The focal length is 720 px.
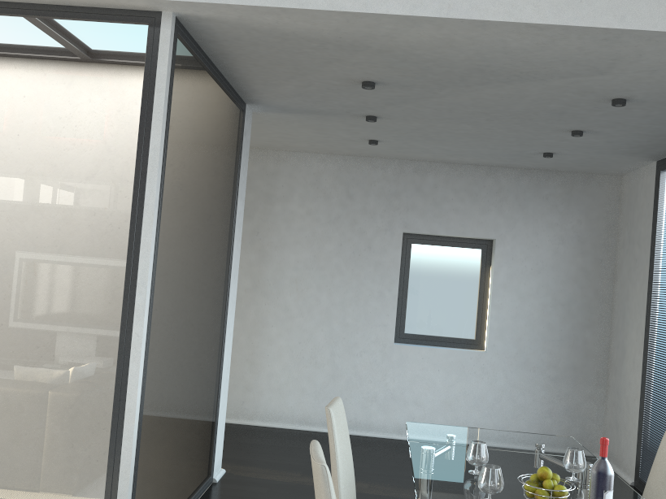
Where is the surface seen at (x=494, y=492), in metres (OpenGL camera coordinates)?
(0.60, -0.90, -2.66)

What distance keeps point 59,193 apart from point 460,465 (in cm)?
223

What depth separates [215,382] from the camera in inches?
195

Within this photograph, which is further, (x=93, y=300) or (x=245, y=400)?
(x=245, y=400)

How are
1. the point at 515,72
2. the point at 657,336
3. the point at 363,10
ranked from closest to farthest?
the point at 363,10 < the point at 515,72 < the point at 657,336

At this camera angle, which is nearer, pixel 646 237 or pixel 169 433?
pixel 169 433

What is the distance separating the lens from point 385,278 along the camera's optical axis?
7011mm

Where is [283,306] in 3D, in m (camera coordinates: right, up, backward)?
(-0.49, -0.56, -7.07)

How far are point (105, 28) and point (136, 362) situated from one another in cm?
157

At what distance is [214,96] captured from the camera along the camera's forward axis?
4298mm

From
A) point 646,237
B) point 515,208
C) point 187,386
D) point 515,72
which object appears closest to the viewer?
point 515,72

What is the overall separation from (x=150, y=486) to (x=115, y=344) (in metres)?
0.82

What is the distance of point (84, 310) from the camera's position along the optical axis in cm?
337

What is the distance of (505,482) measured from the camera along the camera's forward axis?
9.80 ft

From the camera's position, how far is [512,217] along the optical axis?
22.8 feet

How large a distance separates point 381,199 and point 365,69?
9.99 feet

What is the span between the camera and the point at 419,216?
7009 millimetres

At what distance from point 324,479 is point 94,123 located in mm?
2077

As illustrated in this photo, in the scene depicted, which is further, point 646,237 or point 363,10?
point 646,237

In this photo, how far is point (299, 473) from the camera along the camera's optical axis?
5.50 metres

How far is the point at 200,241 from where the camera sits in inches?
167

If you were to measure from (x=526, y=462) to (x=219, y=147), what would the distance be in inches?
101

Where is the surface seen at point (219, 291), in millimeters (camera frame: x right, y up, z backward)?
(-759, -282, -4863)
